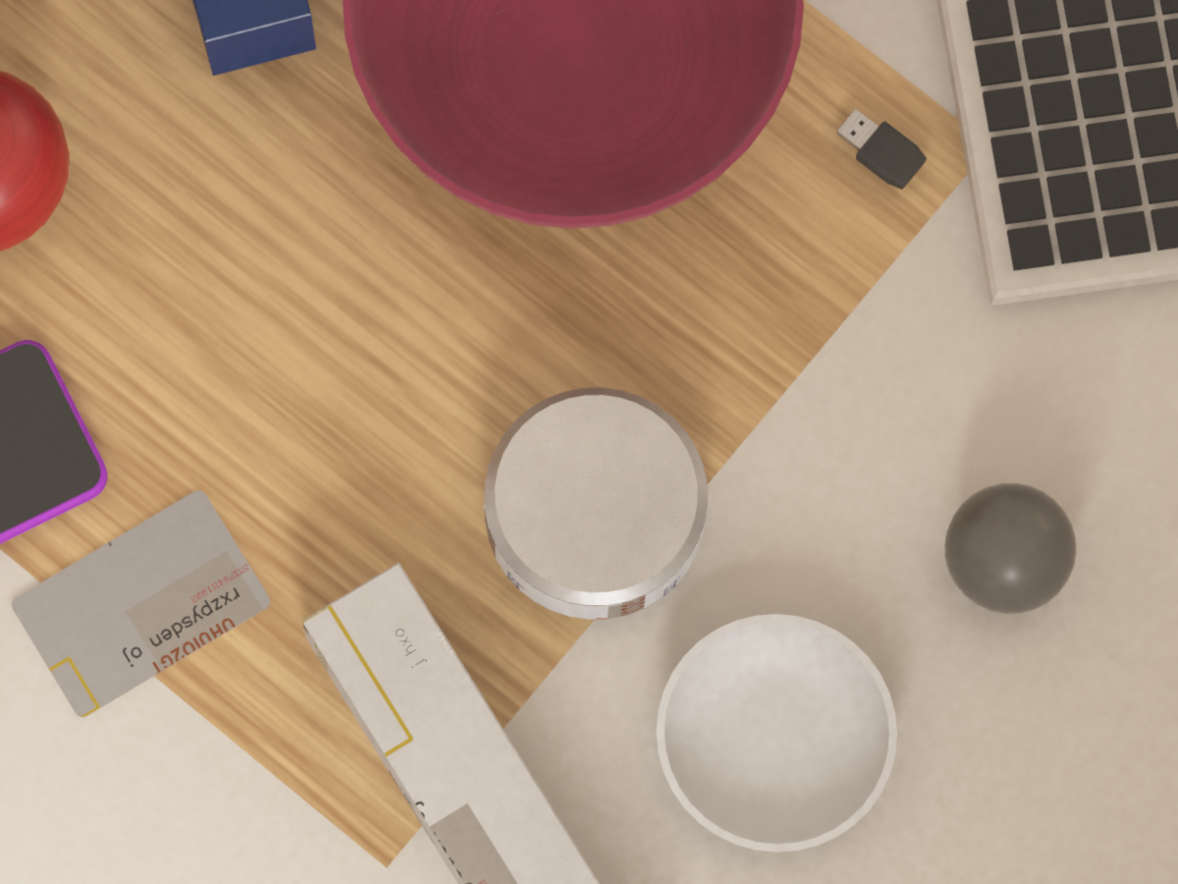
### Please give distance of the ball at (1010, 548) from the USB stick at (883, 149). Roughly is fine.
It's about 0.2 metres.

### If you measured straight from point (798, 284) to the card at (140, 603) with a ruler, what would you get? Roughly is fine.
Roughly 0.3 metres in a straight line.

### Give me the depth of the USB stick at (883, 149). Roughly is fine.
Roughly 1.7 metres from the viewpoint.

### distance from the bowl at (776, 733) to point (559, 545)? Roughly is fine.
Close to 0.1 metres.

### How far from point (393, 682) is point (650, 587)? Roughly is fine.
It's about 0.1 metres.

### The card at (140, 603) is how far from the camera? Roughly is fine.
Estimated at 1.7 metres.

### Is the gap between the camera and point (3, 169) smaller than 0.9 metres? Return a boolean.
false

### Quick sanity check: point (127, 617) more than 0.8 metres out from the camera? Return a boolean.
true

